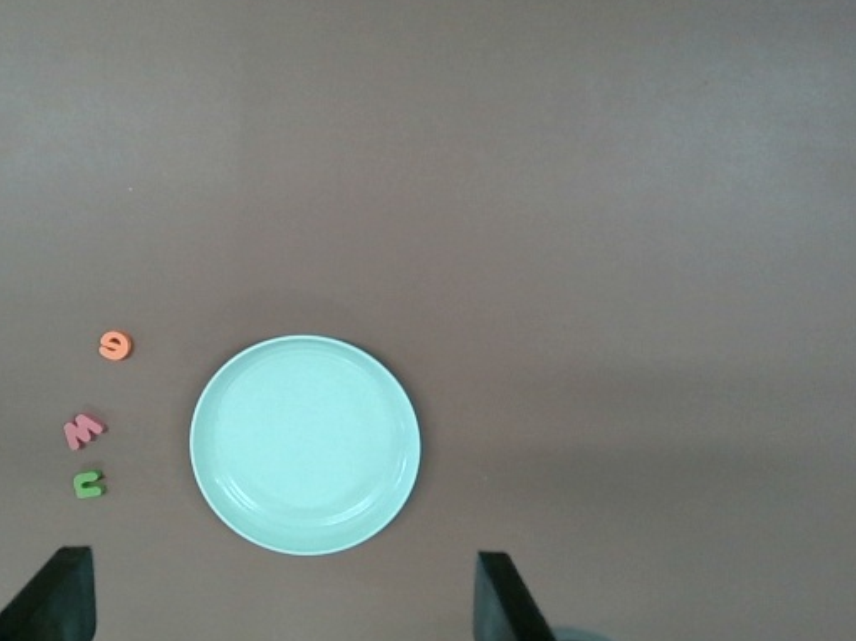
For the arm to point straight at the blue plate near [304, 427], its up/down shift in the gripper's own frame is 7 cm down.
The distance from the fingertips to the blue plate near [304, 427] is 41 cm.
